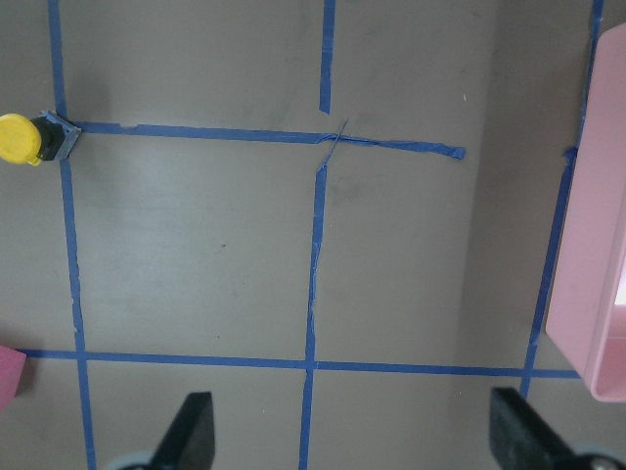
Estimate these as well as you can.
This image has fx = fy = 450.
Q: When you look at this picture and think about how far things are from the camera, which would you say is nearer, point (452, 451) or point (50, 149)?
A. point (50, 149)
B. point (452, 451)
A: A
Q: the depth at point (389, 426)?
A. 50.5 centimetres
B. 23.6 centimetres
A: A
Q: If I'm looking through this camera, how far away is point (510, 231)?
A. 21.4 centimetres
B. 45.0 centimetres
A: B
